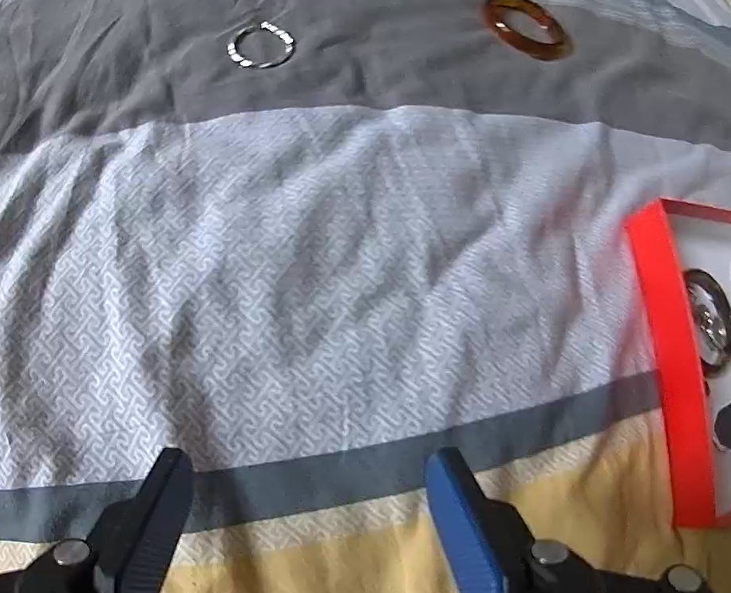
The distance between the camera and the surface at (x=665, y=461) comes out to 0.245m.
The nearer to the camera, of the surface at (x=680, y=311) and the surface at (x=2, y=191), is the surface at (x=2, y=191).
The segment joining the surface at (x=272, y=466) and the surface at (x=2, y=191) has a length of 0.194m.
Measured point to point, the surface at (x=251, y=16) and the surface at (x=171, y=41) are 0.056m apart.
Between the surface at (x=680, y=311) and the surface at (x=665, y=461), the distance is 0.090m.
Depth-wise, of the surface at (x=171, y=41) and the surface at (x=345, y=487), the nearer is the surface at (x=345, y=487).
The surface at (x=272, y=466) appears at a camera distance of 0.190m.
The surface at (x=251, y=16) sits 0.277m from the camera.
